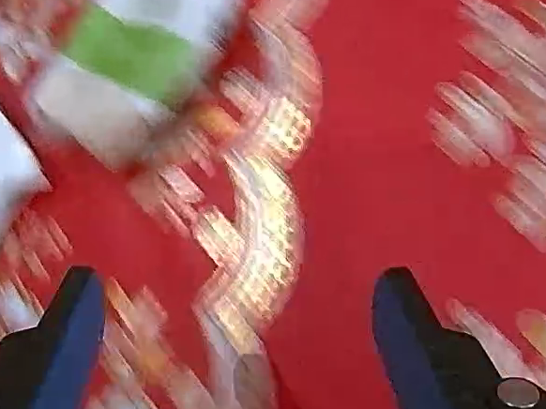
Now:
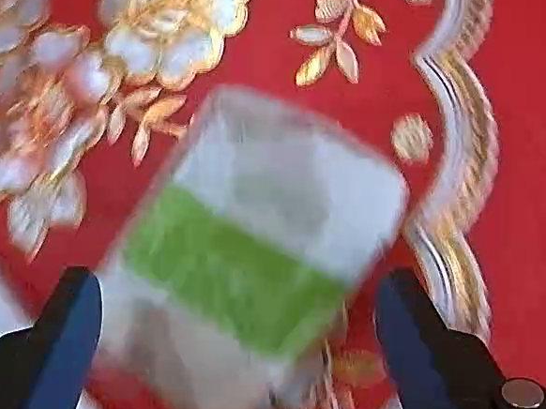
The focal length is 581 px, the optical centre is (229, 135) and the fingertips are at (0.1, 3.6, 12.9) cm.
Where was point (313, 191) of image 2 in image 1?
out of view
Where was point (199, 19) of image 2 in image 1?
out of view
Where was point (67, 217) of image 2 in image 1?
[42, 54]
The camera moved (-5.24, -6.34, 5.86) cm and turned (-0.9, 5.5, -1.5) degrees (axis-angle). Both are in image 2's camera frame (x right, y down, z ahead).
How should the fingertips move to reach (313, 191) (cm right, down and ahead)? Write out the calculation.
Match in image 1: out of view, so can't triangulate
Depth by eye ≈ 14.5 cm
Right of the camera = (x - centre x) × depth / focal length = (313 - 229) × 14.5 / 581 = 2.1 cm
Down from the camera = (y - centre y) × depth / focal length = (191 - 135) × 14.5 / 581 = 1.4 cm
From the fingertips = (right, down, depth) - fingertips = (2.1, 1.4, 14.5) - (0.1, 3.6, 12.9) = (2.0, -2.2, 1.6) cm
Between the fingers? no
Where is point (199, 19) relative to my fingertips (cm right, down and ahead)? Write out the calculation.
Match in image 1: out of view, so can't triangulate
Depth by eye ≈ 17.8 cm
Right of the camera = (x - centre x) × depth / focal length = (199 - 229) × 17.8 / 581 = -0.9 cm
Down from the camera = (y - centre y) × depth / focal length = (19 - 135) × 17.8 / 581 = -3.6 cm
From the fingertips = (right, down, depth) - fingertips = (-0.9, -3.6, 17.8) - (0.1, 3.6, 12.9) = (-1.0, -7.2, 4.9) cm
Between the fingers? no
